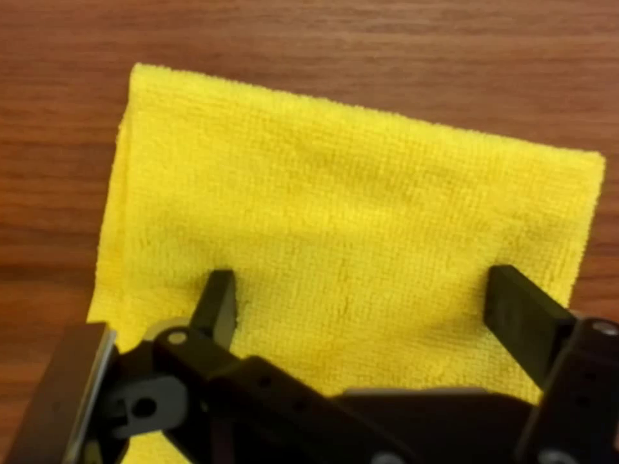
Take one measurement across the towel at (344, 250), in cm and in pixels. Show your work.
Physical size ~ 15.7 cm
Edge pixels: (107, 203), (569, 295)
Size in the image = sqrt((569 - 107)**2 + (295 - 203)**2) = 471 px
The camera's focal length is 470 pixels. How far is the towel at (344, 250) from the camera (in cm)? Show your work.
Distance = focal length * physical size / size in the image = 470 * 15.7 / 471 = 15.7 cm
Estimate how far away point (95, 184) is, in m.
0.156
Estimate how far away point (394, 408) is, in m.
0.091
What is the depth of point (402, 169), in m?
0.150
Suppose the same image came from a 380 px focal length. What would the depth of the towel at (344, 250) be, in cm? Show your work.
Distance = focal length * physical size / size in the image = 380 * 15.7 / 471 = 12.7 cm
